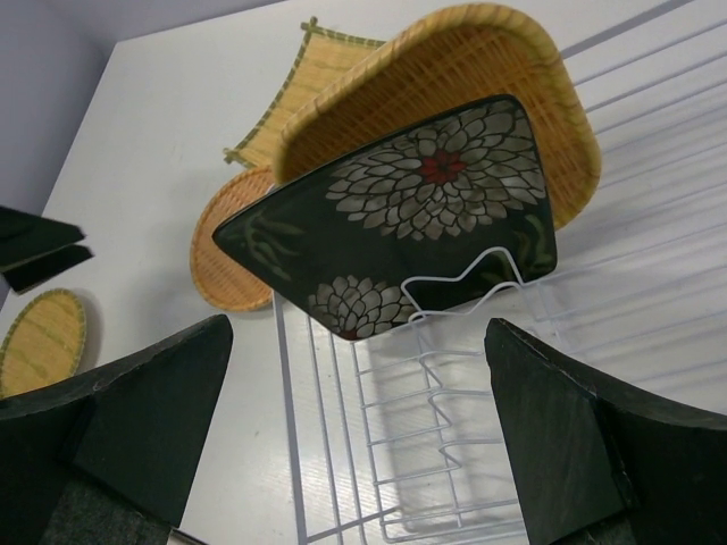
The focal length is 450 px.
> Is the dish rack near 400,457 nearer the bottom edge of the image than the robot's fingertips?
Yes.
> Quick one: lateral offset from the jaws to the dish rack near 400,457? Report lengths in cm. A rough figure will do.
Something like 3 centimetres to the right.
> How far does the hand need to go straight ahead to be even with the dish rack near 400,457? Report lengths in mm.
About 38 millimetres.
